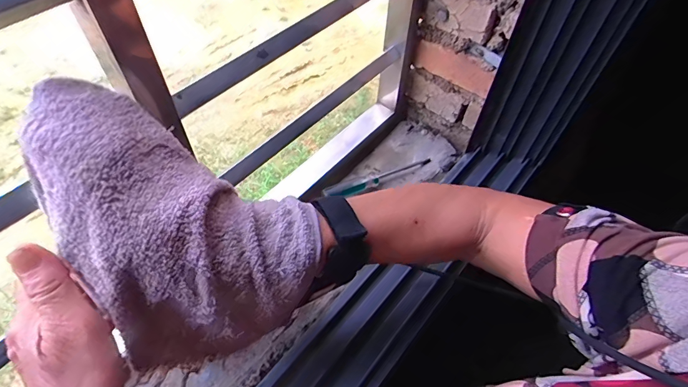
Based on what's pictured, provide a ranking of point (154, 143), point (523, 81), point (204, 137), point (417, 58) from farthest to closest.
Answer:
point (204, 137) → point (417, 58) → point (523, 81) → point (154, 143)

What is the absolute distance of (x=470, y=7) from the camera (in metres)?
0.49

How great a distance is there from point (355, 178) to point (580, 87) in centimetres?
30.4

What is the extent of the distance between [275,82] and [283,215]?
7.869 ft

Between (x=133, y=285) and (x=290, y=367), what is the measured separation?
230 mm

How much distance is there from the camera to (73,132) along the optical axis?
0.21 meters

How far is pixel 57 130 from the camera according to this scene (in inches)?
8.34

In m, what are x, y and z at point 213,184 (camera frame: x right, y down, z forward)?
(-0.082, -0.006, 0.251)

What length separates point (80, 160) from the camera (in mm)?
210

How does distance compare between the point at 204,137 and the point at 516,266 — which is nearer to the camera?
the point at 516,266

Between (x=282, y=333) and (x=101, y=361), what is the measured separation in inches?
10.00

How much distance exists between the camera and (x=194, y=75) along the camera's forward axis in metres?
2.60

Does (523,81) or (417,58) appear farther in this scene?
(417,58)

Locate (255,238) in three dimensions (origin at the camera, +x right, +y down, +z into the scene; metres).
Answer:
(-0.057, 0.029, 0.258)

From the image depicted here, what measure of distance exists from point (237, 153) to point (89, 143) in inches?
79.11

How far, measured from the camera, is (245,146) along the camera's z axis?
217.9 centimetres

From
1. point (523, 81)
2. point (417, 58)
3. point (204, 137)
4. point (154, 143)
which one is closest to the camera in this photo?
point (154, 143)

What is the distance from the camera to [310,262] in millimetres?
274

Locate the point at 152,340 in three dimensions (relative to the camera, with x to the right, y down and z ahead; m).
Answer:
(-0.119, 0.091, 0.248)

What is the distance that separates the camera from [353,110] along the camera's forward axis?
236.1 cm

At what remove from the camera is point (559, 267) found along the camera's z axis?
0.27 meters

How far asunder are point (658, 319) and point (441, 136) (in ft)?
1.50
